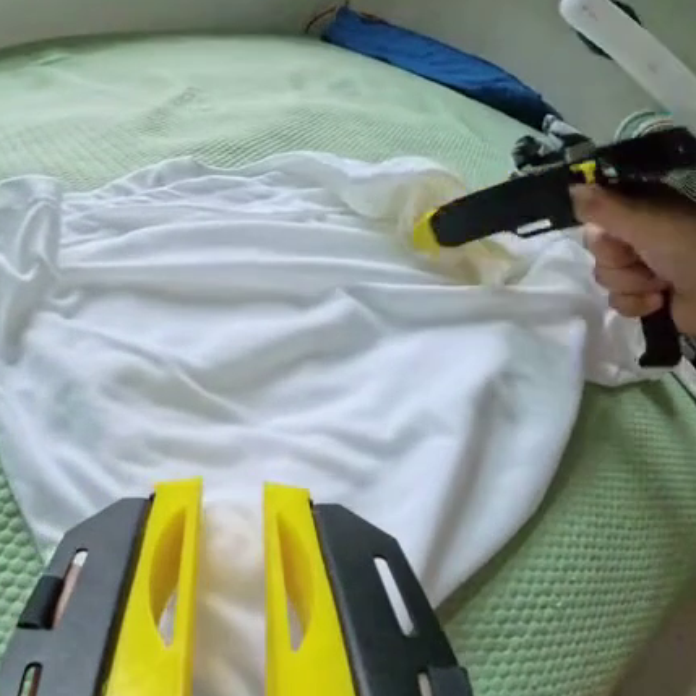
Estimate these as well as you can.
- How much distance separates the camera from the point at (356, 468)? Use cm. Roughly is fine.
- Around 20 cm.
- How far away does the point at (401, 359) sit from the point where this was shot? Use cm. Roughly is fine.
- Around 25 cm.
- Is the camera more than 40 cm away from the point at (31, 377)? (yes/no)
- No.
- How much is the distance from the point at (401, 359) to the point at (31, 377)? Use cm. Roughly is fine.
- Around 18 cm.
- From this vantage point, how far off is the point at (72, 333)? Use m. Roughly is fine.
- Around 0.20 m.
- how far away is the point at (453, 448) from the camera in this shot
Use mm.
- Around 210 mm.
